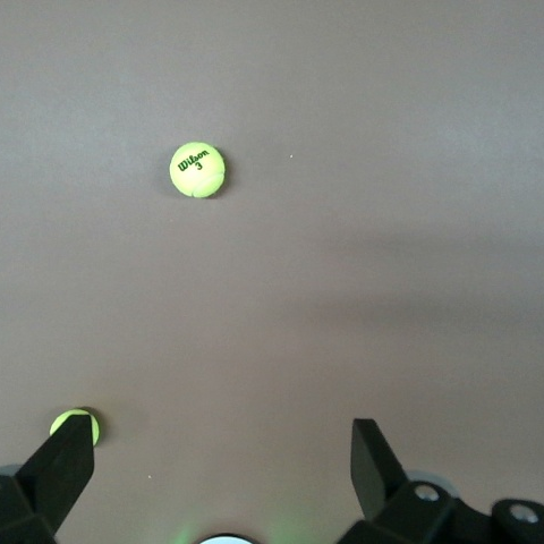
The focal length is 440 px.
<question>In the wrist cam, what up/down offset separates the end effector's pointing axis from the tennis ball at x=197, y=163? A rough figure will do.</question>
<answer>17 cm up</answer>
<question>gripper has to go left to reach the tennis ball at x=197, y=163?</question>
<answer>yes</answer>
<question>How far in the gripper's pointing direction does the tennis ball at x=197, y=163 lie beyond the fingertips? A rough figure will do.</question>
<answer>39 cm</answer>
